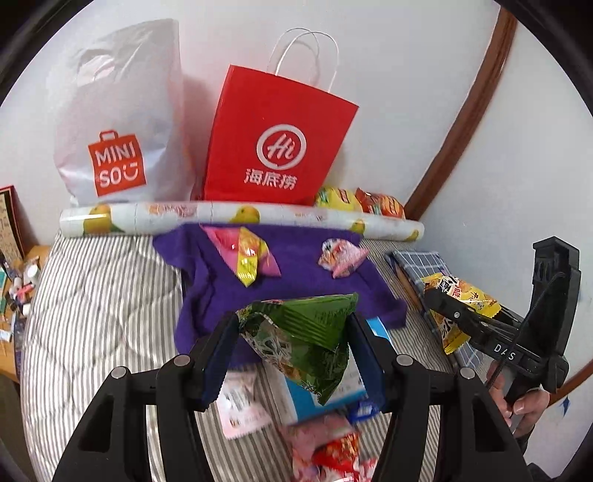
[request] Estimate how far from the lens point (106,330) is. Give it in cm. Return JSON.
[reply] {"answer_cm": 19.9}
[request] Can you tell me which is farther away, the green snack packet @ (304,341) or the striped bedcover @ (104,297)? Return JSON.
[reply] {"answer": "striped bedcover"}
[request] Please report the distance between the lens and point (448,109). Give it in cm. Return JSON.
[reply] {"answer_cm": 48.6}
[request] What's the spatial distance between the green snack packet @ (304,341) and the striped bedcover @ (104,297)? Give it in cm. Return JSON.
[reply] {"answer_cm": 28.8}
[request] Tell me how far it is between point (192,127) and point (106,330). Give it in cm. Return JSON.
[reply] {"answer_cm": 38.9}
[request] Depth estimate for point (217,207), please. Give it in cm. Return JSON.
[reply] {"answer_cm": 34.2}
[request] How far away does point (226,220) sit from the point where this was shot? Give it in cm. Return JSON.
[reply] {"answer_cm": 35.1}
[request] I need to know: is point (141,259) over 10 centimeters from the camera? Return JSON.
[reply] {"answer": true}
